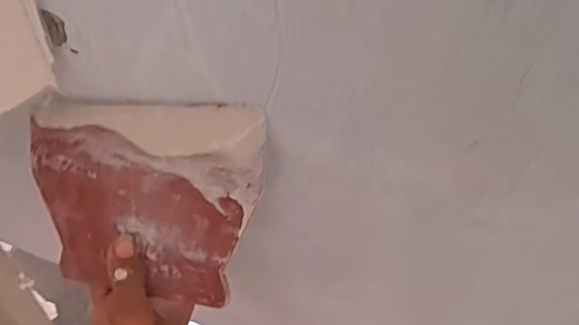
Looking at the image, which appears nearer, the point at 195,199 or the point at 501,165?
the point at 501,165

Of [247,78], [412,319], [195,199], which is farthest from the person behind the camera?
[412,319]

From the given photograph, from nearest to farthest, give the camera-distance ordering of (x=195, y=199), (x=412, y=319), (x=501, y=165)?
(x=501, y=165) < (x=195, y=199) < (x=412, y=319)

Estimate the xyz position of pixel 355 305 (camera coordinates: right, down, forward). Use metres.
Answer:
(0.057, 0.123, 0.493)

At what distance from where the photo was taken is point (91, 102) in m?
0.442

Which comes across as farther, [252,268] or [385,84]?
[252,268]

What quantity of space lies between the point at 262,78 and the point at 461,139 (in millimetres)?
126

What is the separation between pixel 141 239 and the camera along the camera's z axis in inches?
16.82

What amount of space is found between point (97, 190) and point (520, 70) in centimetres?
31.7

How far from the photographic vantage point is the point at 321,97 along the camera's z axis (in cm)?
34.6

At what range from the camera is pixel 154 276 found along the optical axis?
1.392 feet

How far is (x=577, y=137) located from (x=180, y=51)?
0.792 feet

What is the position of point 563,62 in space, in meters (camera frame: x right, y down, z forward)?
(0.127, -0.046, 0.266)

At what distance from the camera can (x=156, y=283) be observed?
0.424m

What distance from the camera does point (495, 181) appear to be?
325mm

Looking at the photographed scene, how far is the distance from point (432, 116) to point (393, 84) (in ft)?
0.091

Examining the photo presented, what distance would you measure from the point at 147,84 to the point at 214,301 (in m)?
0.163

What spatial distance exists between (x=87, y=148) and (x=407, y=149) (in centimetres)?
25.1

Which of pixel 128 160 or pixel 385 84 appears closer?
pixel 385 84

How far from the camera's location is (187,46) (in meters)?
0.371

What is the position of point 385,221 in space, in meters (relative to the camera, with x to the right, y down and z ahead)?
(0.067, 0.041, 0.397)

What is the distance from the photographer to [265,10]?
32.4cm

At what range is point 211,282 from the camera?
1.310 ft
